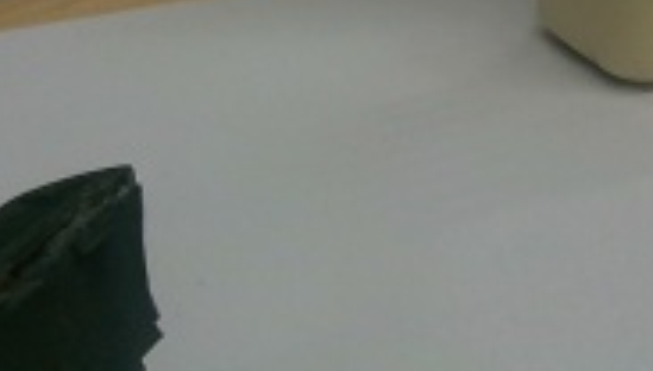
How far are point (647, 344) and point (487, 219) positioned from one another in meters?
0.069

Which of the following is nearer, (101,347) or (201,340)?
(101,347)

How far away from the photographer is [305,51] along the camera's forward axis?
358 mm

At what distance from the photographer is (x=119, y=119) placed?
32.2 cm

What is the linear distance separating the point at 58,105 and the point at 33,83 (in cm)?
2.3

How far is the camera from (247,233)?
0.852 feet

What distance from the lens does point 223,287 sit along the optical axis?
0.241 m

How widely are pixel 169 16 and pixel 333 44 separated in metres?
0.088

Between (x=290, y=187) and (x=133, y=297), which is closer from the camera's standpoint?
(x=133, y=297)

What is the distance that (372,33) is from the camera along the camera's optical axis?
0.369 metres

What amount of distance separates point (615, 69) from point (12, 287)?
28.3 cm

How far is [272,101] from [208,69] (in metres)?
0.042

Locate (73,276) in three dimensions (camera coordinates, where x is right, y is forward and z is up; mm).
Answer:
(-23, 79, -9)

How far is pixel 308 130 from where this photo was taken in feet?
1.002

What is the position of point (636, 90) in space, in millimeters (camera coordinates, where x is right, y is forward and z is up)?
(131, 311, 40)

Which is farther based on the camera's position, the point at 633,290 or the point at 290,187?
the point at 290,187

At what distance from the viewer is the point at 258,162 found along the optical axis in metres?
0.291

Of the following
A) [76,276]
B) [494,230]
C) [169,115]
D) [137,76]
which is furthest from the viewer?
[137,76]

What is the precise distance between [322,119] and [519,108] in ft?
0.259

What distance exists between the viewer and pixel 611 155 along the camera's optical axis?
276 millimetres

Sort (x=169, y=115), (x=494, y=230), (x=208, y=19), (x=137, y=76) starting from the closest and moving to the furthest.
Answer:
(x=494, y=230) → (x=169, y=115) → (x=137, y=76) → (x=208, y=19)

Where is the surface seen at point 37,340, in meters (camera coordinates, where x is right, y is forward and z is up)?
(-0.025, 0.073, -0.014)

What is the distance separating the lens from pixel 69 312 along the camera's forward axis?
78 millimetres
